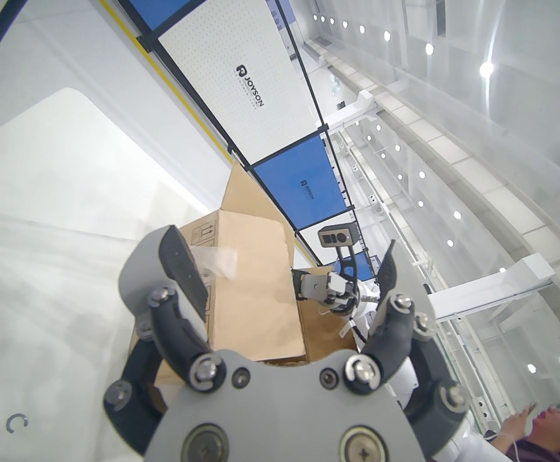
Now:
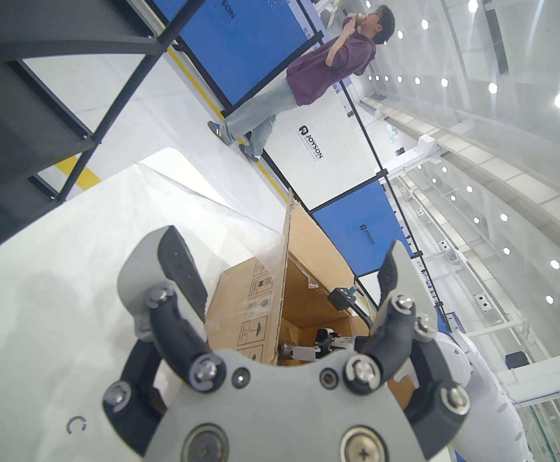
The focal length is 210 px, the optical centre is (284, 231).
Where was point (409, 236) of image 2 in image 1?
[344, 191]
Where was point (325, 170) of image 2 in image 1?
[266, 120]
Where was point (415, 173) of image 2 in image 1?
[353, 130]
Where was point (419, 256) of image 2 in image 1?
[351, 209]
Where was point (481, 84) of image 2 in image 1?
[419, 43]
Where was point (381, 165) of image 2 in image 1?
[322, 119]
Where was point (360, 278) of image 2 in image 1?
[301, 231]
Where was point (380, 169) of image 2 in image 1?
[322, 124]
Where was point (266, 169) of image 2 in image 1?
[198, 113]
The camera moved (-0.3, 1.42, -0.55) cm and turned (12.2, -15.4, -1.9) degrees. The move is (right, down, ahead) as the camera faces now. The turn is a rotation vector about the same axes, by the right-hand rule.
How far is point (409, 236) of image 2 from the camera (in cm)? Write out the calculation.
Same point in image 1: (344, 191)
Lens distortion: small
Without the rotation = (344, 191) rotated by (-12.2, 15.4, 1.9) degrees = (411, 238)
Parallax in x = 411 - 409 = 2 px, too small to triangulate
Depth ≈ 277.8 cm
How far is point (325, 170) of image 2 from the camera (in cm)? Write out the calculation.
Same point in image 1: (266, 120)
Lens distortion: small
Without the rotation = (266, 120) rotated by (-12.2, 15.4, 1.9) degrees = (325, 172)
Parallax in y = 172 - 170 = 2 px, too small to triangulate
Depth ≈ 243.5 cm
